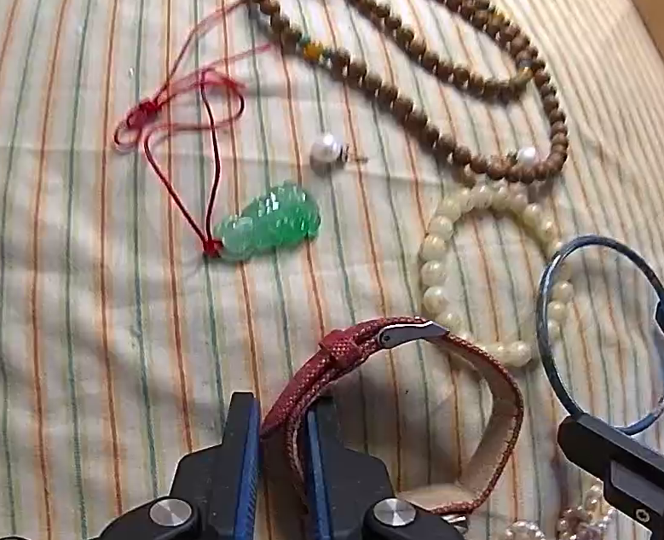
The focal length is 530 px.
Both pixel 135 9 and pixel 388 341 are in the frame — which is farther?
pixel 135 9

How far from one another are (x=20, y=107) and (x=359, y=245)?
11.1 centimetres

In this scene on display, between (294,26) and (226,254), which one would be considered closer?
(226,254)

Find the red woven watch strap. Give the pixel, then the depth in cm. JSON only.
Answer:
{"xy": [337, 358], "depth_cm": 11.9}

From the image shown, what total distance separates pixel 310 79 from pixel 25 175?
0.09 m

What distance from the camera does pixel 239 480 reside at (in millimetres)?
83

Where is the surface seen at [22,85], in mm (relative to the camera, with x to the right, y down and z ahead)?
(-94, -58, 135)

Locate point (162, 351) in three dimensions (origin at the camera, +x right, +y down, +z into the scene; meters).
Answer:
(-0.043, 0.021, 0.127)

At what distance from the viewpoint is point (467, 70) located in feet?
0.60

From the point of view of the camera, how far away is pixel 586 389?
163mm

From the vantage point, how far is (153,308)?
0.425 feet

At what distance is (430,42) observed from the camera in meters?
0.19

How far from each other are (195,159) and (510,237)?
4.12 inches

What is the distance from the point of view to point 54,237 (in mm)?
126

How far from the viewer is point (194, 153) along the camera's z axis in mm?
145

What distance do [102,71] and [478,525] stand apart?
7.07 inches

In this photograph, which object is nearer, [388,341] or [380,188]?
[388,341]

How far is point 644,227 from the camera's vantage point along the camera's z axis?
0.20m
